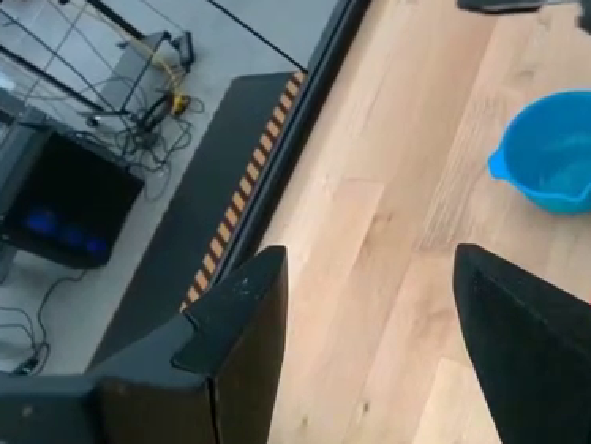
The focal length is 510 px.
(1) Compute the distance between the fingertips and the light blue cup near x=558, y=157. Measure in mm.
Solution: 269 mm
